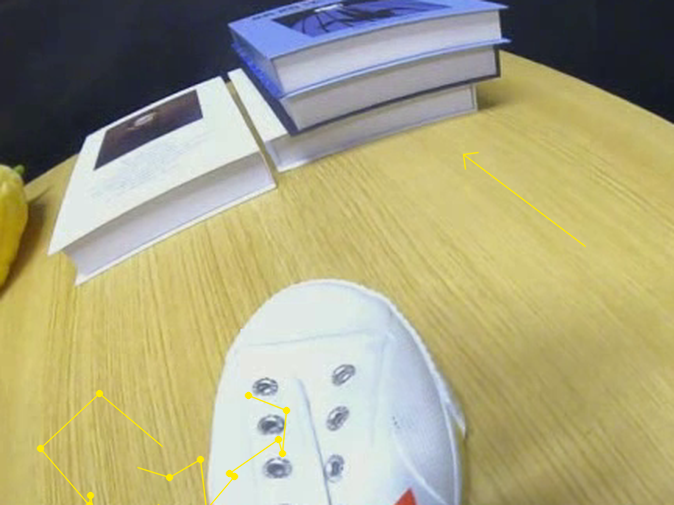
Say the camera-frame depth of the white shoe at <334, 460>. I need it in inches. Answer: 5.4in
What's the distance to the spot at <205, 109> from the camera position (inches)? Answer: 17.6in
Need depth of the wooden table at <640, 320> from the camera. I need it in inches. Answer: 7.6in
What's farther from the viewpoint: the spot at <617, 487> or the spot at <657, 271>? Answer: The spot at <657, 271>
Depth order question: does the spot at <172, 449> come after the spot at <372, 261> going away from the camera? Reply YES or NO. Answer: NO
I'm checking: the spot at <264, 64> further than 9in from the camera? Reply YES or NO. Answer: YES
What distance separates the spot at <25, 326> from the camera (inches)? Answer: 12.8in
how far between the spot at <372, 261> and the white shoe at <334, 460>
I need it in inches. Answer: 5.8in
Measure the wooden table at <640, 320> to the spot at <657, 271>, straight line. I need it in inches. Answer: 1.5in
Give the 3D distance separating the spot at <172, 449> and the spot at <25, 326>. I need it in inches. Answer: 7.9in
